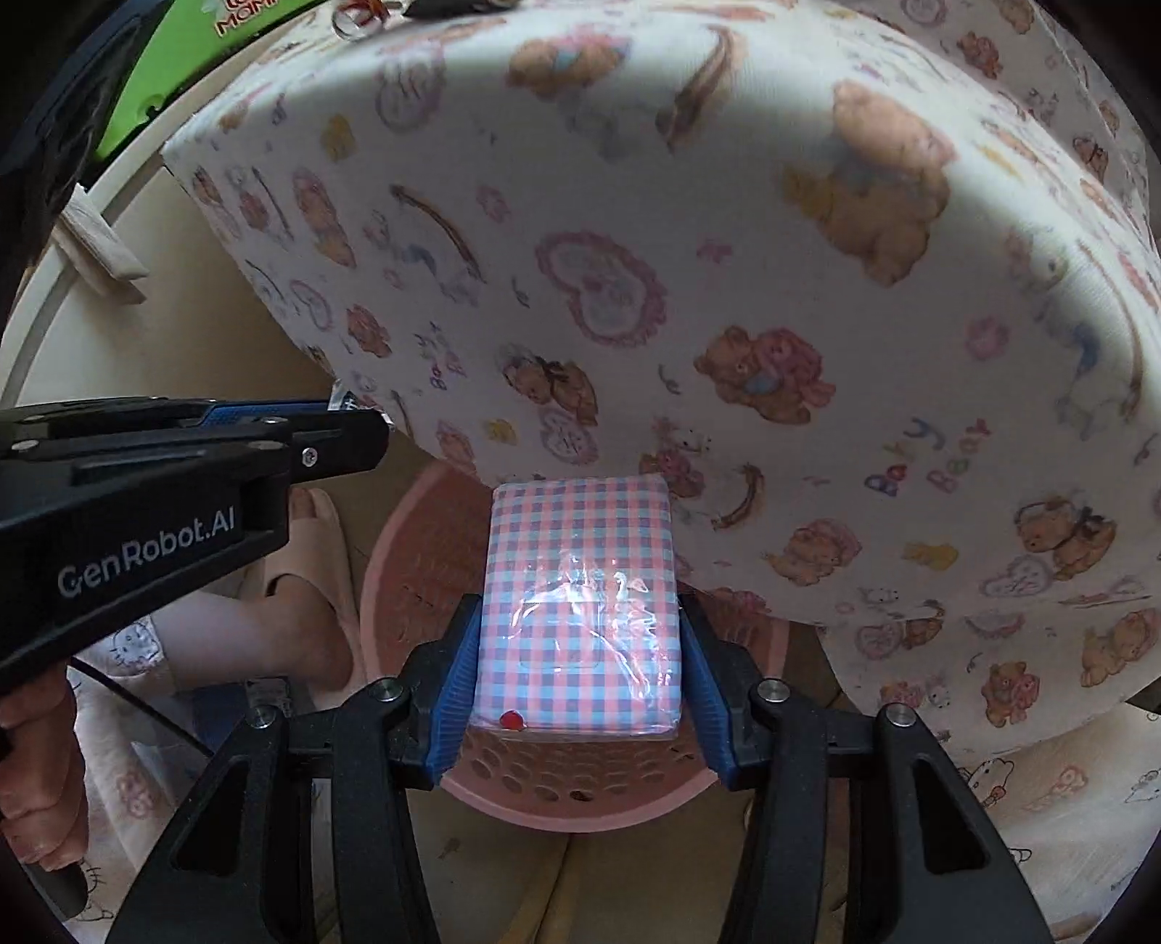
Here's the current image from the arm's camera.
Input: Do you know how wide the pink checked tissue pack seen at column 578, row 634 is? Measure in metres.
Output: About 0.048m.
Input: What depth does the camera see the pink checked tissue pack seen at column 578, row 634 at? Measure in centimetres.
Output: 10.1cm.
